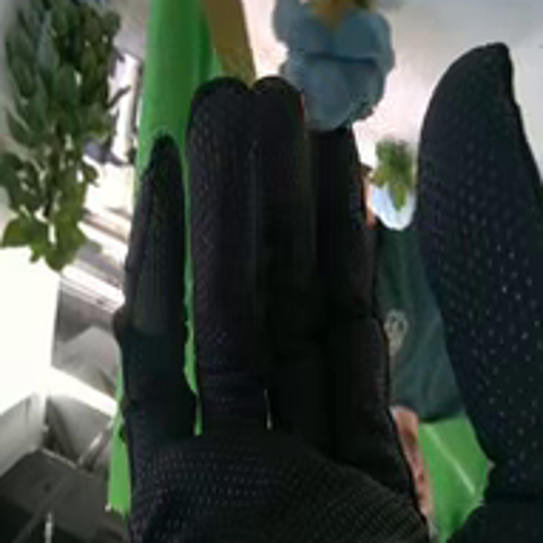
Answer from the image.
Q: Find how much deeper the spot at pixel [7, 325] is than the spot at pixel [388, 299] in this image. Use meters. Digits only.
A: 1.47
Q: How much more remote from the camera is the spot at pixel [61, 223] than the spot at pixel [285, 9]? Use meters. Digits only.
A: 2.14
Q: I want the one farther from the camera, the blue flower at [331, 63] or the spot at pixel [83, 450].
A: spot at pixel [83, 450]
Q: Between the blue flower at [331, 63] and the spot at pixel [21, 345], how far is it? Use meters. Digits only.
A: 3.17
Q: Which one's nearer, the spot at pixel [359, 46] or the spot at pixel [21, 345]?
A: spot at pixel [359, 46]
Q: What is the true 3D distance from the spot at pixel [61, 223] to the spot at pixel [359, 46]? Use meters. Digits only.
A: 2.65
